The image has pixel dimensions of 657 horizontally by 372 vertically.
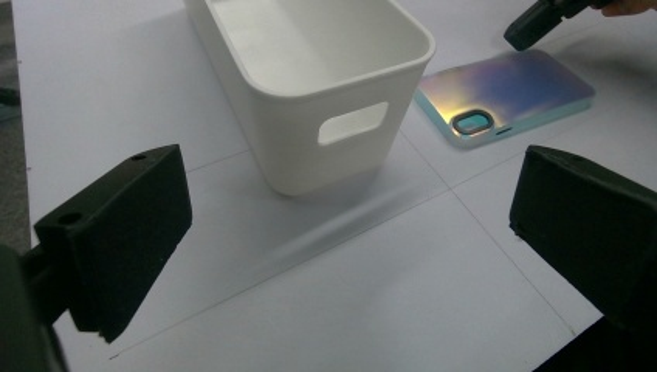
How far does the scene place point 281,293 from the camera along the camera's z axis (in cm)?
18.7

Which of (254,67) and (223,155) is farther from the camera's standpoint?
(254,67)

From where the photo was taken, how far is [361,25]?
219 mm

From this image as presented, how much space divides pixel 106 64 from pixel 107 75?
1.5 cm

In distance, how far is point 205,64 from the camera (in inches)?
11.49

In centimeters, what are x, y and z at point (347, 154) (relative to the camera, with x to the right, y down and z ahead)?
(1.1, -1.9, 20.1)

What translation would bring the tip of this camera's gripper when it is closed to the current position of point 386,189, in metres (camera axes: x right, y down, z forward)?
(0.035, 0.007, 0.122)

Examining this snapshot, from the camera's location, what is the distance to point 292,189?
212 mm

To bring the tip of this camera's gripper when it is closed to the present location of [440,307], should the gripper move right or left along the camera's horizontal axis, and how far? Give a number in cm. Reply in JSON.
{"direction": "right", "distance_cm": 5.8}

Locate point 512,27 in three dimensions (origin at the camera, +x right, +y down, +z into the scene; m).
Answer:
(0.171, -0.149, 0.312)

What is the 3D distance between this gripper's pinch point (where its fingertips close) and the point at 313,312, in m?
0.106

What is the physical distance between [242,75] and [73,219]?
0.101 m

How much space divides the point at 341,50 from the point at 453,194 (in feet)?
0.445

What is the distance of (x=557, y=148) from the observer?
0.855ft

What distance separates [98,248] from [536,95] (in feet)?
1.090

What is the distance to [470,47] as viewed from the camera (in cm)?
32.8

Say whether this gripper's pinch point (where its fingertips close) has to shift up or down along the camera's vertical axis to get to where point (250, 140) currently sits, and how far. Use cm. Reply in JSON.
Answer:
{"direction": "up", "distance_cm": 2.7}

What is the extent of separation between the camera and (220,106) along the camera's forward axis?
0.265m

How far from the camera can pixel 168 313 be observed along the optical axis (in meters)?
0.178

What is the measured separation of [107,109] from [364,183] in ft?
0.669

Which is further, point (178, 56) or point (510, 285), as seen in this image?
point (178, 56)

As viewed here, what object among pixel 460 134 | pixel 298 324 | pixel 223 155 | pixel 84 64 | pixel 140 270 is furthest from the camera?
pixel 84 64

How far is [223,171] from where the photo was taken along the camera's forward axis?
0.758ft

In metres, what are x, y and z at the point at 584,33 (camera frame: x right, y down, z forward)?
(0.271, -0.162, 0.353)

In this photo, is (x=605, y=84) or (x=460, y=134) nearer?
(x=460, y=134)

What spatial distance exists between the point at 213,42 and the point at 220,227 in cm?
11.8

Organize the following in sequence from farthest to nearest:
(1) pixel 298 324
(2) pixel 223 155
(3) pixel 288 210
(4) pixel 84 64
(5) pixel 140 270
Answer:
(4) pixel 84 64
(2) pixel 223 155
(3) pixel 288 210
(1) pixel 298 324
(5) pixel 140 270
